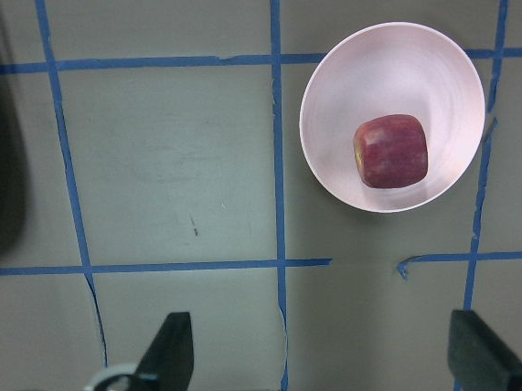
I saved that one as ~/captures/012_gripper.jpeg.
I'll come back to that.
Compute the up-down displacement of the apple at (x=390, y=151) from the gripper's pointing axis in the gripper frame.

up 4.9cm

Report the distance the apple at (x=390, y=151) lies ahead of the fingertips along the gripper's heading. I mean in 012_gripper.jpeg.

26.6cm

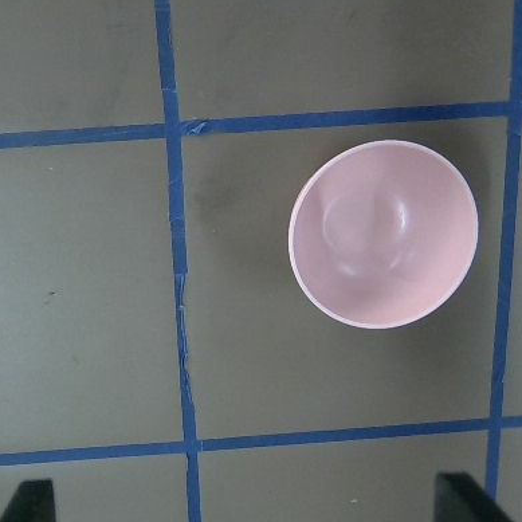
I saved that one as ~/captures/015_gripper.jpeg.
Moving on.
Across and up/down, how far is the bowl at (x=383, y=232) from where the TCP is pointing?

right 11.7cm, up 5.2cm

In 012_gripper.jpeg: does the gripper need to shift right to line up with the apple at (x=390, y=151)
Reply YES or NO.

YES

